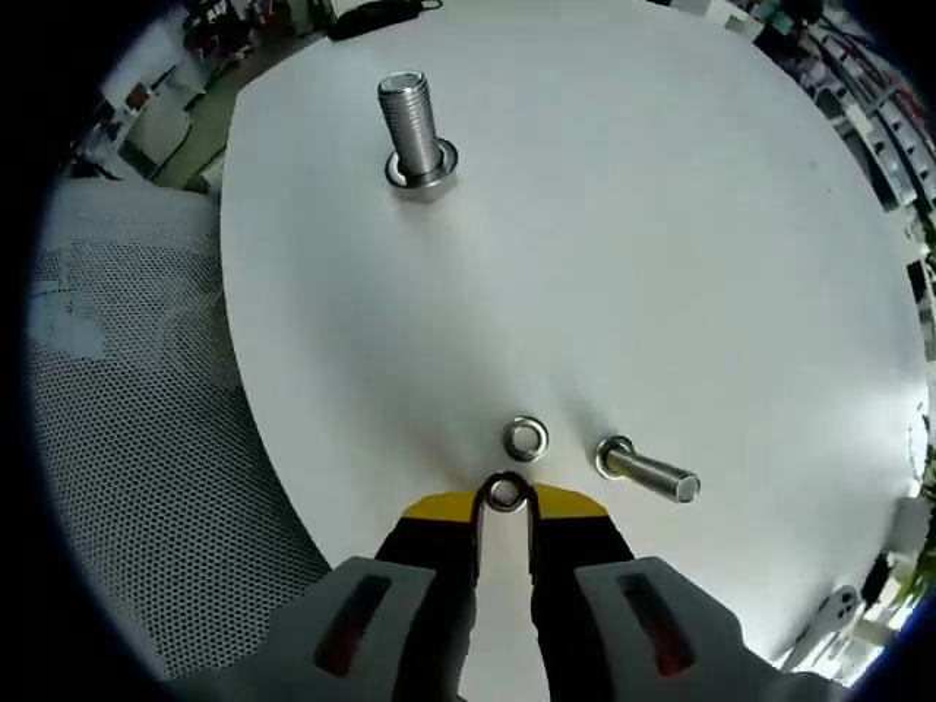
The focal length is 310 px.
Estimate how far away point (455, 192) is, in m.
0.143
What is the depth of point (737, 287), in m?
0.139
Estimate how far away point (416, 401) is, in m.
0.128
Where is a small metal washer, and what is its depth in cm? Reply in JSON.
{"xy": [521, 423], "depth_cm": 12.6}
